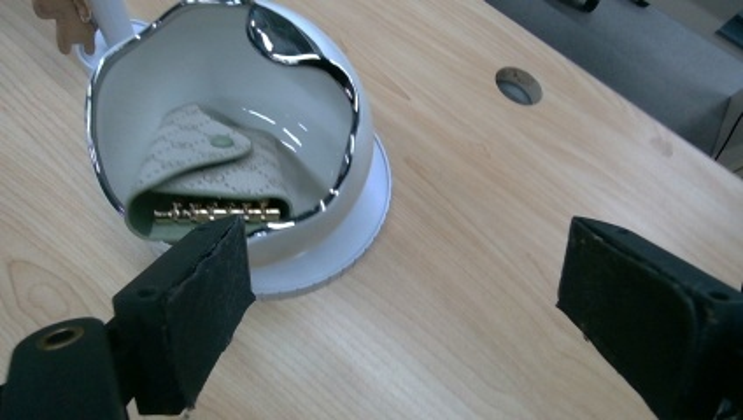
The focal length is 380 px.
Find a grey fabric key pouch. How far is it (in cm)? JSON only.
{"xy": [209, 179], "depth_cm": 15.6}
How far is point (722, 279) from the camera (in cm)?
31.2
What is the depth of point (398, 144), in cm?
30.3
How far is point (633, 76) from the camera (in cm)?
137.8
